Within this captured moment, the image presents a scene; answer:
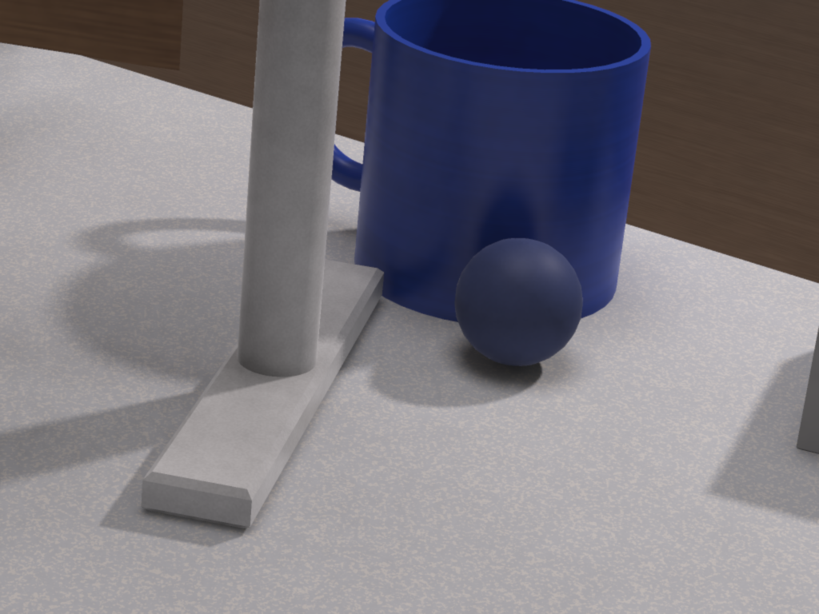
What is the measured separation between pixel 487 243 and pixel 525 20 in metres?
0.100

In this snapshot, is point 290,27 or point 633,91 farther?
point 633,91

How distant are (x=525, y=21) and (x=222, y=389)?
20.3 cm

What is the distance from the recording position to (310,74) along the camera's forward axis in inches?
23.17

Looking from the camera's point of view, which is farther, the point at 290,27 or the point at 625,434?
the point at 625,434

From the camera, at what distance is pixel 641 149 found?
133.09 inches

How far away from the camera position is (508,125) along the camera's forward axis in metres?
0.671

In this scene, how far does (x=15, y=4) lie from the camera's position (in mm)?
588

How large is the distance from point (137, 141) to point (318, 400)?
22.7 cm

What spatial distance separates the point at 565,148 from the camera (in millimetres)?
678

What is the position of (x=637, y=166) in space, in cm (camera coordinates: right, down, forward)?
(35.1, -21.6, 330.6)

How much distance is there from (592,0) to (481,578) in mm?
3644

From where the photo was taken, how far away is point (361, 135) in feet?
10.898

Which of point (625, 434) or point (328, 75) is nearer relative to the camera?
point (328, 75)

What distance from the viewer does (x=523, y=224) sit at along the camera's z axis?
2.249ft

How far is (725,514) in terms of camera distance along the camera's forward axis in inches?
23.63

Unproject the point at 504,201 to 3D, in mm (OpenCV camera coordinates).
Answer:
(30, -34, 682)

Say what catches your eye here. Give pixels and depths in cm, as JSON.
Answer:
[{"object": "ball", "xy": [518, 301], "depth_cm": 65.1}]
